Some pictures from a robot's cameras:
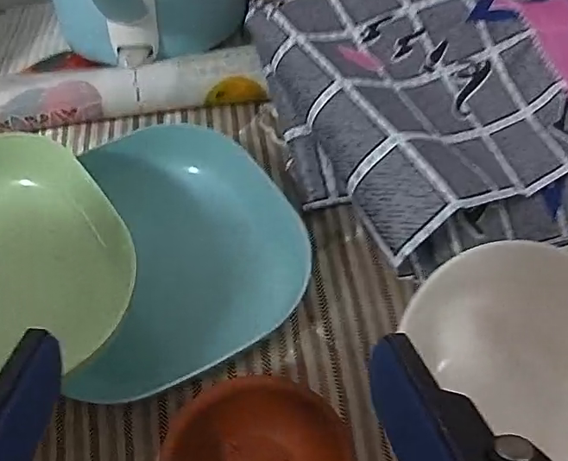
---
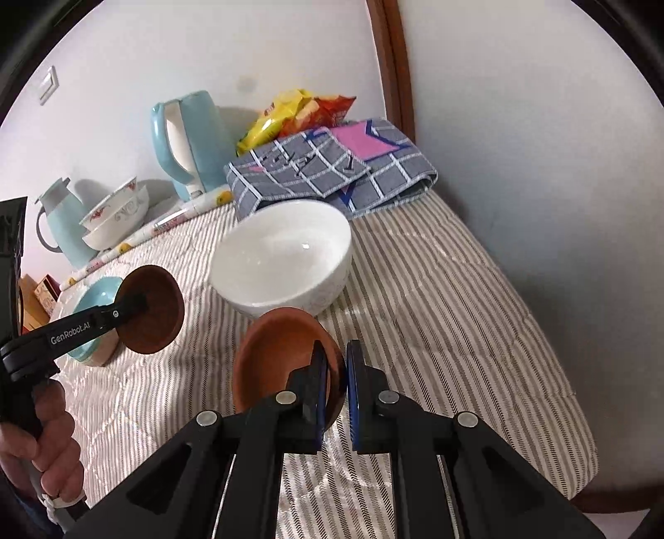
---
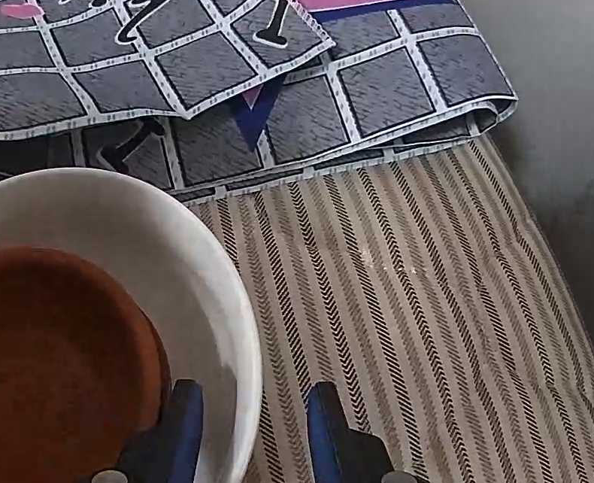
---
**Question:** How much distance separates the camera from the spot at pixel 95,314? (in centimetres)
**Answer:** 11.4 centimetres

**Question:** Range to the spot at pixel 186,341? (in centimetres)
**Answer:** 12.0 centimetres

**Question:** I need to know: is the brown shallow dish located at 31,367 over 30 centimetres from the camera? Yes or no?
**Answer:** No

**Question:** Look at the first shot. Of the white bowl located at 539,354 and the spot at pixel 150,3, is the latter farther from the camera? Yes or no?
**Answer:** Yes

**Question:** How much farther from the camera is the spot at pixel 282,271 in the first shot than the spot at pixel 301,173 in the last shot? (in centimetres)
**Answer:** 4.4 centimetres

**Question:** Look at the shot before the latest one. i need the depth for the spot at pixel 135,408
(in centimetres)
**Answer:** 17.8 centimetres

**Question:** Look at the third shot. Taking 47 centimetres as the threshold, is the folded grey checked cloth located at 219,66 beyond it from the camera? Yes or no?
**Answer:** No

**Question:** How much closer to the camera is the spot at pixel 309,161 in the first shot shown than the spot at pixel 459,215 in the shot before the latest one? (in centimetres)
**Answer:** 18.5 centimetres

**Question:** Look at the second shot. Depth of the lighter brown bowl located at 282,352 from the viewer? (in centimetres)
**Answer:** 13.0 centimetres

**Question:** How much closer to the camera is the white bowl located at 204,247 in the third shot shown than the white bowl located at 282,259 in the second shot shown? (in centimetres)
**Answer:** 12.7 centimetres

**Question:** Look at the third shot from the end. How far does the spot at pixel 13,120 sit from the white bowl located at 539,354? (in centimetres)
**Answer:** 32.9 centimetres

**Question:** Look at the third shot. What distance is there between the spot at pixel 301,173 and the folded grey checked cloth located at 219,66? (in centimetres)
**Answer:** 6.0 centimetres

